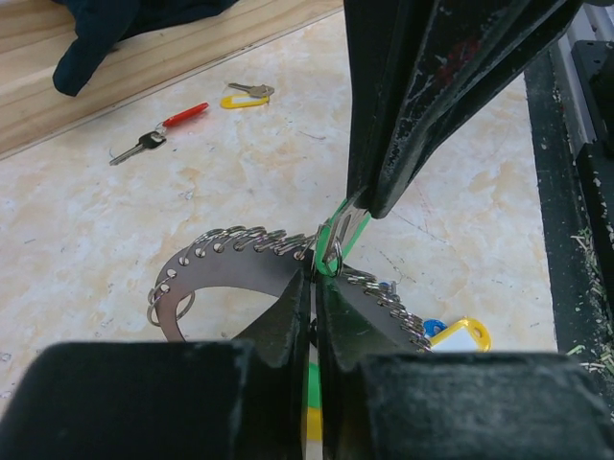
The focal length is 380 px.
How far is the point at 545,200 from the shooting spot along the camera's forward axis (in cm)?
30.0

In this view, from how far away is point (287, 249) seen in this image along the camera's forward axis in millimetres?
151

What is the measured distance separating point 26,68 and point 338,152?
1.316 feet

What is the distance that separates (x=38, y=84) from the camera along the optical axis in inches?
12.81

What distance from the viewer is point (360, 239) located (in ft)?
0.866

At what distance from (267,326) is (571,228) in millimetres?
284

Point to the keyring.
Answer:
[235, 233]

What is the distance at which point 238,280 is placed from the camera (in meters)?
0.162

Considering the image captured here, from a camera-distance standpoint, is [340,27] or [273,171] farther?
[340,27]

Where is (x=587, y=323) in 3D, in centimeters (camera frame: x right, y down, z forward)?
(17.5, 5.9, 23.5)

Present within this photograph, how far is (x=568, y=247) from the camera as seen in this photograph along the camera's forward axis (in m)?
0.271

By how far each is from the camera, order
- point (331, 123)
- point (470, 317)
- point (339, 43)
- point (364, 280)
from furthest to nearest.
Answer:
point (339, 43) → point (331, 123) → point (470, 317) → point (364, 280)

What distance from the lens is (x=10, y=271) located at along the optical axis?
0.853 ft

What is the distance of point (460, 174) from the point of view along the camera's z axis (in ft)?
0.988

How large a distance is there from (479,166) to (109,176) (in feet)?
1.020

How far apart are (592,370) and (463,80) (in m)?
0.223

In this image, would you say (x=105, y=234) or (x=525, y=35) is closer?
(x=525, y=35)

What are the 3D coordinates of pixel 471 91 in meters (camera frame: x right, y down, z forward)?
(0.049, -0.042, 0.113)
